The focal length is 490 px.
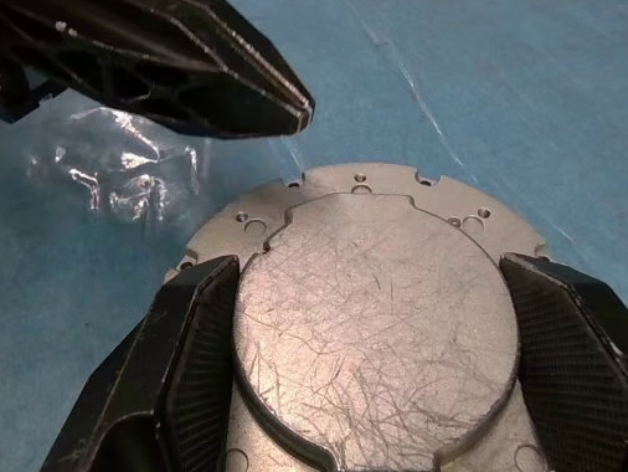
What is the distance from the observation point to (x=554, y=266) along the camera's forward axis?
9.0 cm

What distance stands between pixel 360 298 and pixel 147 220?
3.55 inches

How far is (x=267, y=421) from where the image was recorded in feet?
0.264

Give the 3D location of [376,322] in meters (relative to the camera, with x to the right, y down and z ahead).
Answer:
(0.011, 0.016, 0.090)

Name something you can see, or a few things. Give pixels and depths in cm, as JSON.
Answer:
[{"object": "closed lid", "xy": [374, 322], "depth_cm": 9.0}]

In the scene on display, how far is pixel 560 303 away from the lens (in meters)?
0.080

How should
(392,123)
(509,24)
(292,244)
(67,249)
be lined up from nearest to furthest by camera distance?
1. (292,244)
2. (67,249)
3. (392,123)
4. (509,24)

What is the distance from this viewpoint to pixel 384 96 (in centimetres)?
18.9

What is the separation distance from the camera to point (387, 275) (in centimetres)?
9.8

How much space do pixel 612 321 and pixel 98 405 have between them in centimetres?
7.3

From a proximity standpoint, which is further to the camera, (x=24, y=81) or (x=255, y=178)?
(x=255, y=178)

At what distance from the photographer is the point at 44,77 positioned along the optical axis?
0.377 ft

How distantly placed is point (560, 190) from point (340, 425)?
0.405ft

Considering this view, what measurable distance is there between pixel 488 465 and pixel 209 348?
4.8 centimetres

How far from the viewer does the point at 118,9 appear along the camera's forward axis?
3.63 inches

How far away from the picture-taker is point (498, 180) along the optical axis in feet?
0.540

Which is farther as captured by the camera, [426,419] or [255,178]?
[255,178]

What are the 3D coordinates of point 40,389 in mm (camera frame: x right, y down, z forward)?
(-70, 39, 125)
